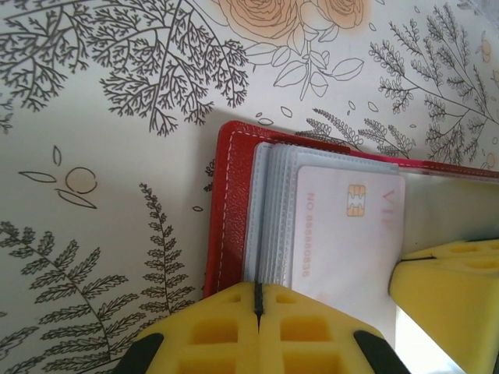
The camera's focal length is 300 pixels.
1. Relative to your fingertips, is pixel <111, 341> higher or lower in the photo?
In the photo, pixel <111, 341> appears lower than the fingertips.
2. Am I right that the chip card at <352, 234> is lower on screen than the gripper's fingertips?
No.
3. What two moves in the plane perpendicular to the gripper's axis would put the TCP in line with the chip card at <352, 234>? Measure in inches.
Slide 1.3 inches right and 0.4 inches up.
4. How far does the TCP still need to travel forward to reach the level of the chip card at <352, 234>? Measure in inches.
0.8 inches.
